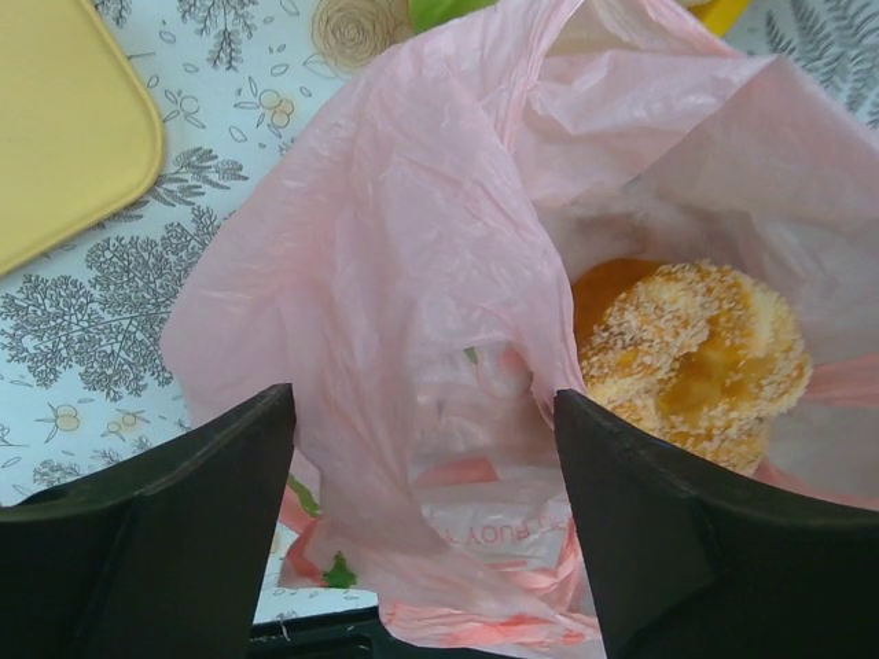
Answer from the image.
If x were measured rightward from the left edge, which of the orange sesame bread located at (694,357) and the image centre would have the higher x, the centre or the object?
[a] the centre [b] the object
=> b
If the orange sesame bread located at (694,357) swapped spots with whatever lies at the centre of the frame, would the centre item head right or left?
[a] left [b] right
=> b
